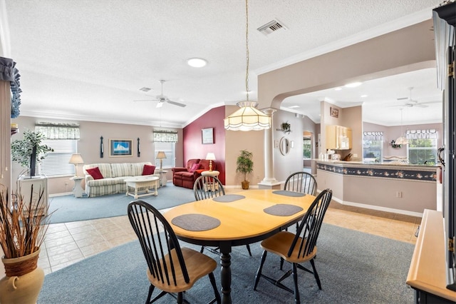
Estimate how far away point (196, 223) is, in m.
1.687
